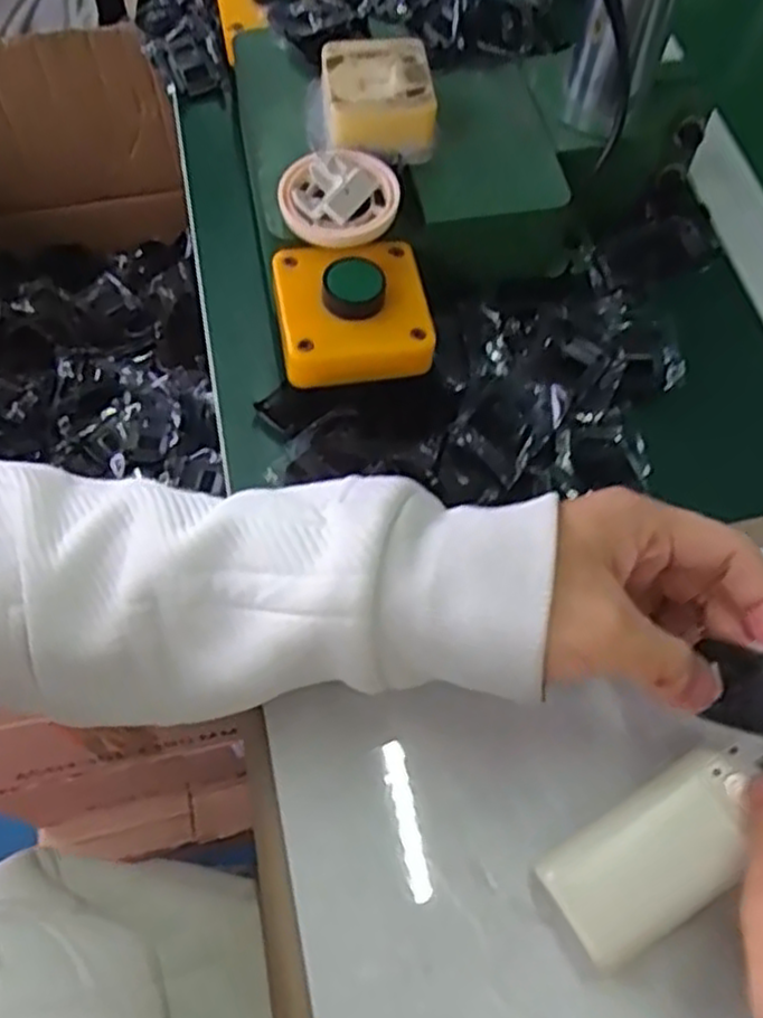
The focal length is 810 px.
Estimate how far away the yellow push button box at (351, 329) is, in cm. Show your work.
Opposite edges: (277, 319), (433, 320)
Actual size ≈ 7.4 cm
Apparent size = √((433 − 277)² + (320 − 319)²) = 156 px
Distance = focal length × actual size ÷ apparent size = 810 × 7.4 ÷ 156 = 38.4 cm
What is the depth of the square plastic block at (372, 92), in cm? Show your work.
Opposite edges: (403, 37), (403, 161)
Actual size ≈ 6.3 cm
Apparent size = 161 − 37 = 124 px
Distance = focal length × actual size ÷ apparent size = 810 × 6.3 ÷ 124 = 41.2 cm
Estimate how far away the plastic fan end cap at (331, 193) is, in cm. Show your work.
Opposite edges: (276, 197), (400, 197)
Actual size ≈ 5.9 cm
Apparent size = 400 − 276 = 124 px
Distance = focal length × actual size ÷ apparent size = 810 × 5.9 ÷ 124 = 38.5 cm
